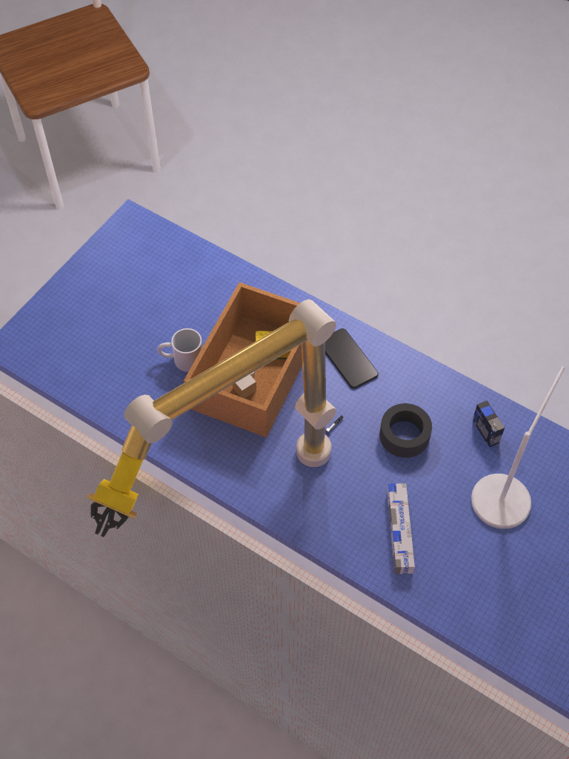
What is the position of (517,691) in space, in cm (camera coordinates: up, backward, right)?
(-84.3, -282.3, 62.9)

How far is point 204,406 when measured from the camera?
2393 millimetres

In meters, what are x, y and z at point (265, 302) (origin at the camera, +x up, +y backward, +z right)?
(0.184, -2.482, -0.045)

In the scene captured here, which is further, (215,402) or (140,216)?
(140,216)

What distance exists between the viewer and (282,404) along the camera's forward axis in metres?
2.433

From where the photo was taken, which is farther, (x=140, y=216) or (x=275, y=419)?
(x=140, y=216)

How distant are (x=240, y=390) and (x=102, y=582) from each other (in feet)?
2.279

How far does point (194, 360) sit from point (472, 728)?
104.2cm

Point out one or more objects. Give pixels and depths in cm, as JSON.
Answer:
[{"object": "phone", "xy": [350, 359], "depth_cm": 249.6}, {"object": "box", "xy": [488, 423], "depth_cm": 233.2}]

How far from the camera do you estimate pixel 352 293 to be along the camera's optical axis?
354.0cm

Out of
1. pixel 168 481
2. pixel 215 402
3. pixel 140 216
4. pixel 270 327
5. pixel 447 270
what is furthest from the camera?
pixel 447 270

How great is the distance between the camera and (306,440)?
229.5cm

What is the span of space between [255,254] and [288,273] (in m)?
0.141

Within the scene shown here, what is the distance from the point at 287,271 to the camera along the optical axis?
3589mm

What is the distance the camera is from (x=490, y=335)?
3.446 metres

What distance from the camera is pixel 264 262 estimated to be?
3.612 metres

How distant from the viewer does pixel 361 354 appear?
2503mm

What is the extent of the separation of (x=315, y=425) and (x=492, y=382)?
131.6 cm
